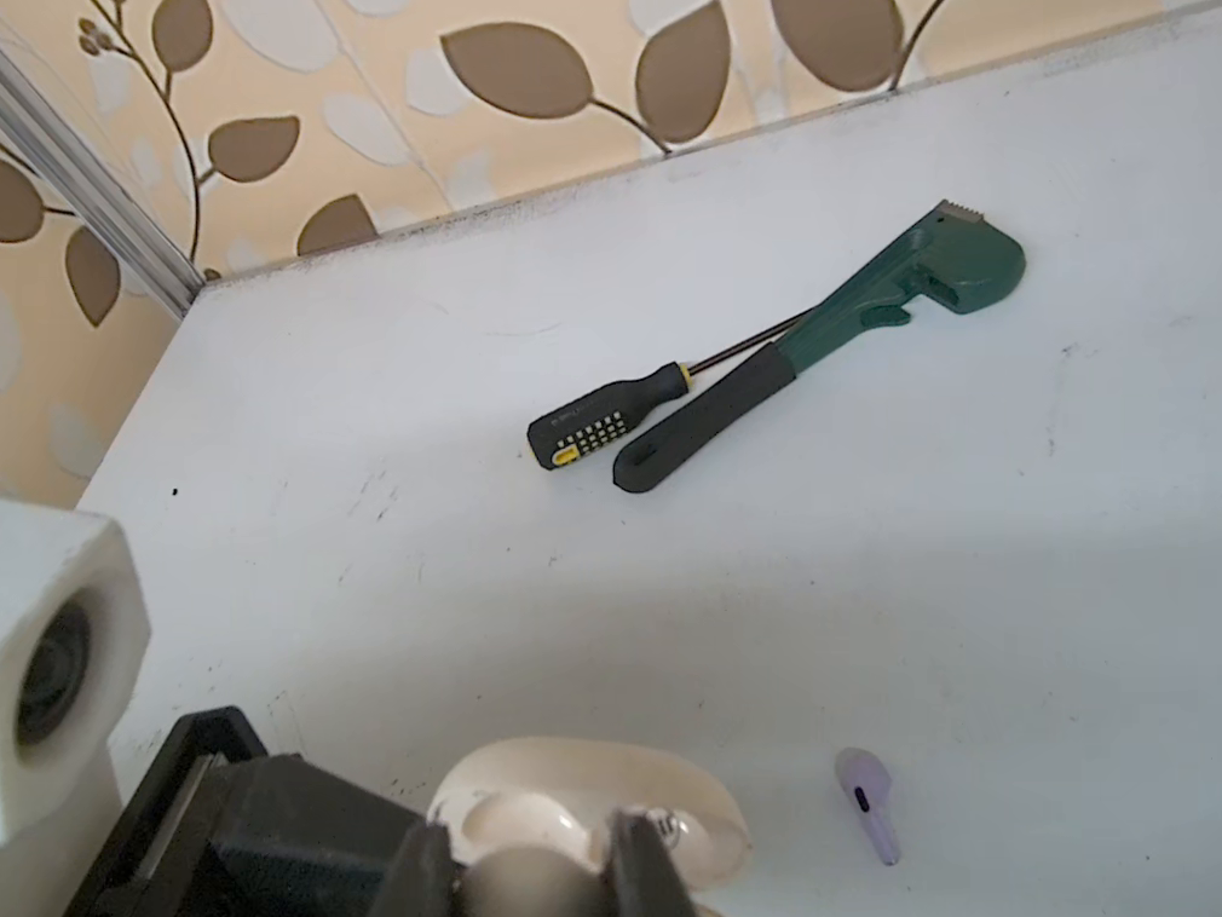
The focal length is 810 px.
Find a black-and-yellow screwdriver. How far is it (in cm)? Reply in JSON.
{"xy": [610, 410], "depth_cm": 43.7}
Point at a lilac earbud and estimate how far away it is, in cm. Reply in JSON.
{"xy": [859, 768], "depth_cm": 30.2}
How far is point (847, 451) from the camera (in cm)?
38.8
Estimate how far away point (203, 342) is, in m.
0.730
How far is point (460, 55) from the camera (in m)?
0.607
